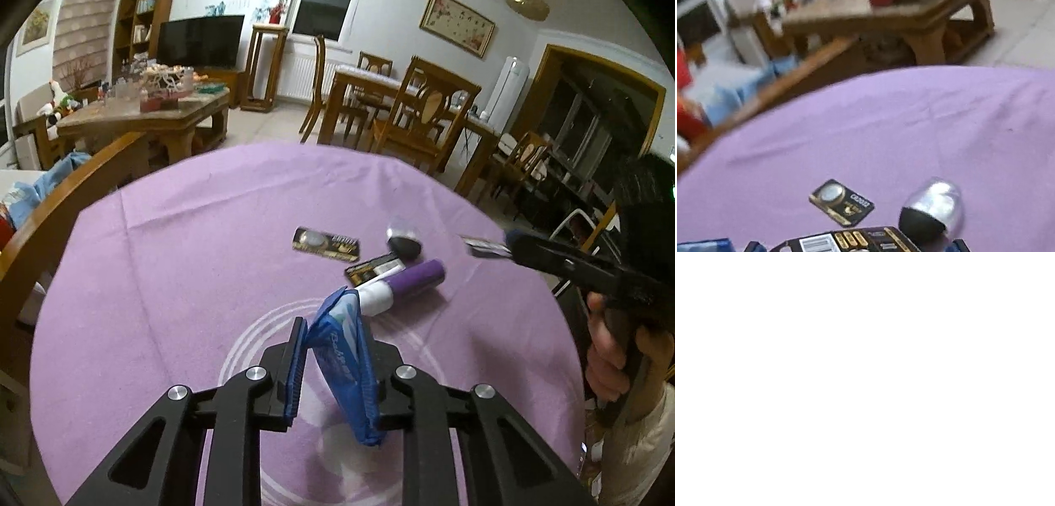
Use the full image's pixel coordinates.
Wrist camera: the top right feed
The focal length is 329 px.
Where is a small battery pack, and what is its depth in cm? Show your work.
Location: (842, 209)
Opposite edges: (830, 218), (850, 189)
Span in pixels = √((850 − 830)² + (218 − 189)²) = 35 px
Actual span ≈ 2.8 cm
Depth = focal length × actual span ÷ span in pixels = 329 × 2.8 ÷ 35 = 26.3 cm
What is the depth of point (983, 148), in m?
0.24
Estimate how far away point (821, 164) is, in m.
0.30
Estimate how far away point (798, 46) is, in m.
2.51
